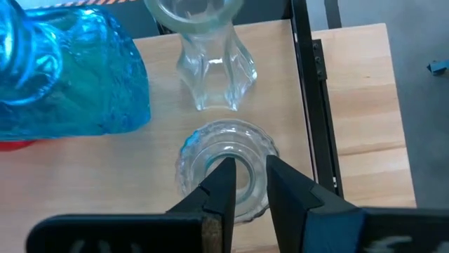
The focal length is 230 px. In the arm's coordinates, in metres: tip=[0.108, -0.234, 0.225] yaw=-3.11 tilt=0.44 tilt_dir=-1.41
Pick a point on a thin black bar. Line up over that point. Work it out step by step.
Thin black bar: pixel (313, 88)
Where the gripper would land: (250, 164)
Error right in the image ≈ 0.050 m
Error up in the image ≈ 0.051 m
Image right, in the arm's axes = (cos(yaw), sin(yaw)) = (cos(-3.11), sin(-3.11)) = (-1.000, -0.032)
Image up, in the arm's axes = (-sin(yaw), cos(yaw)) = (0.032, -1.000)
Move = error right × image right + error up × image up = 0.050 × (-1.000, -0.032) + 0.051 × (0.032, -1.000) = (-0.048, -0.053) m
New position = tip + move = (0.108, -0.234) + (-0.048, -0.053) = (0.060, -0.287) m
Distance to move = √((-0.048)² + (-0.053)²) = 0.072 m
Lined up already (within 0.02 m)? 0.072 ≥ 0.02, so no
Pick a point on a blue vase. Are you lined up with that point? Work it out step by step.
Blue vase: pixel (74, 78)
Where the gripper would land: (250, 164)
Error right in the image ≈ -0.082 m
Error up in the image ≈ 0.041 m
Image right, in the arm's axes = (cos(yaw), sin(yaw)) = (cos(-3.11), sin(-3.11)) = (-1.000, -0.032)
Image up, in the arm's axes = (-sin(yaw), cos(yaw)) = (0.032, -1.000)
Move = error right × image right + error up × image up = -0.082 × (-1.000, -0.032) + 0.041 × (0.032, -1.000) = (0.083, -0.038) m
New position = tip + move = (0.108, -0.234) + (0.083, -0.038) = (0.191, -0.272) m
Distance to move = √(0.083² + (-0.038)²) = 0.091 m
Lined up (within 0.02 m)? 0.091 ≥ 0.02, so no
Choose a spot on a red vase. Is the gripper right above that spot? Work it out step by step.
Red vase: pixel (10, 146)
Where the gripper would land: (250, 164)
Error right in the image ≈ -0.192 m
Error up in the image ≈ 0.008 m
Image right, in the arm's axes = (cos(yaw), sin(yaw)) = (cos(-3.11), sin(-3.11)) = (-1.000, -0.032)
Image up, in the arm's axes = (-sin(yaw), cos(yaw)) = (0.032, -1.000)
Move = error right × image right + error up × image up = -0.192 × (-1.000, -0.032) + 0.008 × (0.032, -1.000) = (0.192, -0.002) m
New position = tip + move = (0.108, -0.234) + (0.192, -0.002) = (0.300, -0.236) m
Distance to move = √(0.192² + (-0.002)²) = 0.192 m
Lined up (within 0.02 m)? 0.192 ≥ 0.02, so no
